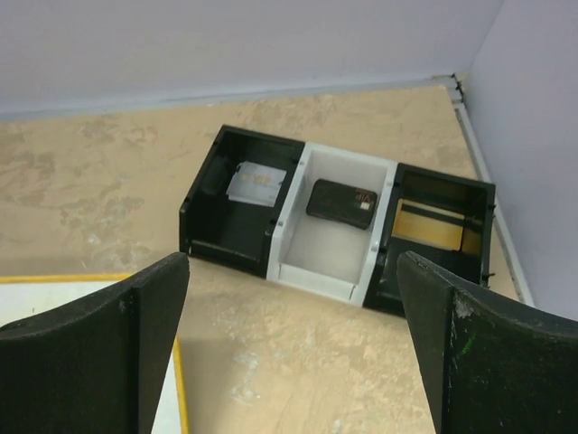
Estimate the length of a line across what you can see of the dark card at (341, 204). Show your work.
Real size ≈ 5.6 cm
Edge pixels: (337, 222), (347, 185)
Apparent size = √((347 - 337)² + (222 - 185)²) = 38 px
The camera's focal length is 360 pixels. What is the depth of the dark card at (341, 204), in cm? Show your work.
Distance from the camera = focal length · real size / apparent size = 360 · 5.6 / 38 = 53.1 cm
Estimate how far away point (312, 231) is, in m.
0.495
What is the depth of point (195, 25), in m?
0.509
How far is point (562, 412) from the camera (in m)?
0.062
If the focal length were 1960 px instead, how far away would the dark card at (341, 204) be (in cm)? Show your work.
Distance from the camera = focal length · real size / apparent size = 1960 · 5.6 / 38 = 288.8 cm
